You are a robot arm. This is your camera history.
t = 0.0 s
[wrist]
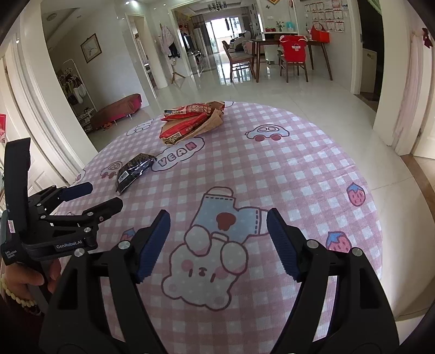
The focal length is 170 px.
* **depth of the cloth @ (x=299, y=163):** 0.20 m
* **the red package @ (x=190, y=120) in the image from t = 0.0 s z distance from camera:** 0.28 m
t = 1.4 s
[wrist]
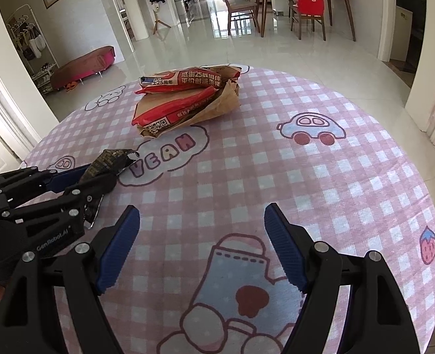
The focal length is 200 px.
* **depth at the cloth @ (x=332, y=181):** 0.15 m
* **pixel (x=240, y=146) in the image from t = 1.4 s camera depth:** 0.19 m
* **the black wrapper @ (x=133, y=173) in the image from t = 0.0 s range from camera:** 0.25 m
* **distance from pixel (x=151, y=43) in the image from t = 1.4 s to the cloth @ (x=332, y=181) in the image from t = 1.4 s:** 3.70 m
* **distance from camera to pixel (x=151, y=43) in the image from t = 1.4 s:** 2.81 m
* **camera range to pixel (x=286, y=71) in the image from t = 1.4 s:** 1.57 m
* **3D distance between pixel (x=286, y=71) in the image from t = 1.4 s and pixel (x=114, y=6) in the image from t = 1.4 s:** 2.58 m
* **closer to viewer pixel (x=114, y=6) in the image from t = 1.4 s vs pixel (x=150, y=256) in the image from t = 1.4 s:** Pixel (x=150, y=256) in the image from t = 1.4 s
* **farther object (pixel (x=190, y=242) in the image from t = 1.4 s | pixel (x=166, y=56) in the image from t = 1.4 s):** Pixel (x=166, y=56) in the image from t = 1.4 s
